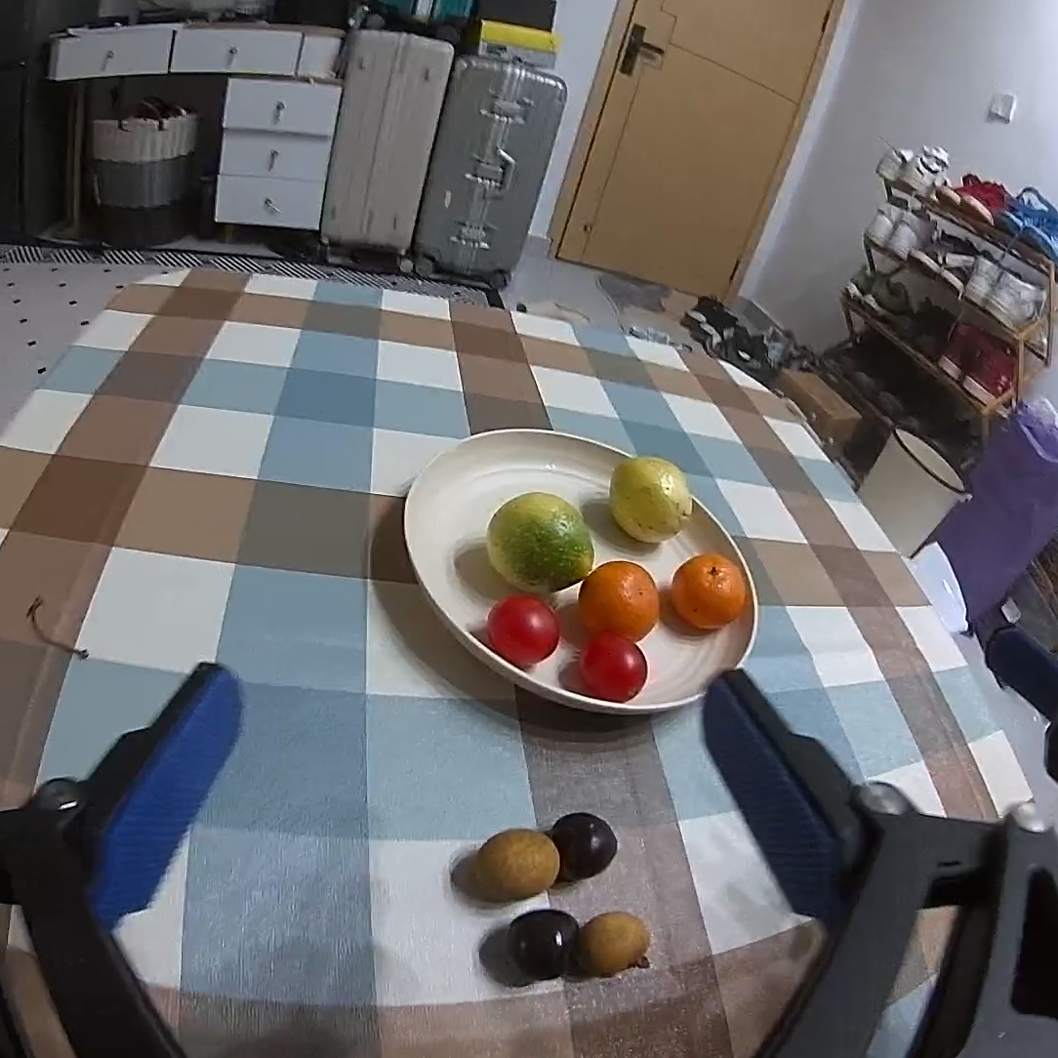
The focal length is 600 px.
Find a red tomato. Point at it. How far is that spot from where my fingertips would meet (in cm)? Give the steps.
Where the fingertips would meet: at (469, 657), depth ≈ 13.1 cm
Red tomato: at (522, 628), depth ≈ 25.2 cm
Ahead = object depth − fingertip depth = 25.2 − 13.1 = 12.1 cm
Right of the fingertips ≈ 2.2 cm
Down from the fingertips ≈ 2.0 cm
Total distance = √(ahead² + right² + down²) = √(12.1² + 2.2² + 2.0²) = 12.5 cm
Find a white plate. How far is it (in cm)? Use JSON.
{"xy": [451, 504], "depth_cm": 33.1}
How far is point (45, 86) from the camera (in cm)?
122.2
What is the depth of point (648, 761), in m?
0.24
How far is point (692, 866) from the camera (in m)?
0.21
